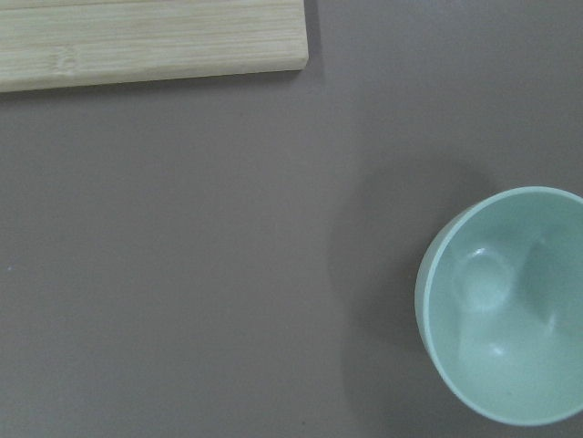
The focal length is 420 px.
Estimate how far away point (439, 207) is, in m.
0.291
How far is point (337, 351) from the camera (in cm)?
28.7
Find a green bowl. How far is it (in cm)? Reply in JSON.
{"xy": [498, 289], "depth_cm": 29.1}
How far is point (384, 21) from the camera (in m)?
0.281
